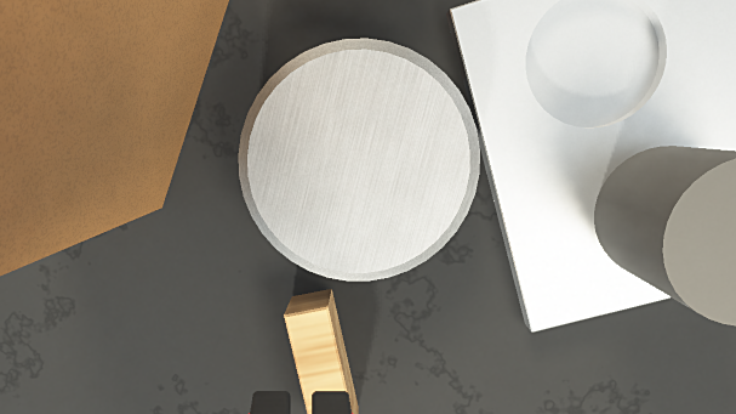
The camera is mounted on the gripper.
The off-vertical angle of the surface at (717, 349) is 90°.
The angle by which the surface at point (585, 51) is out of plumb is 90°.
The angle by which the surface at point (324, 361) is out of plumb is 90°.
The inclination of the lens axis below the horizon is 83°.
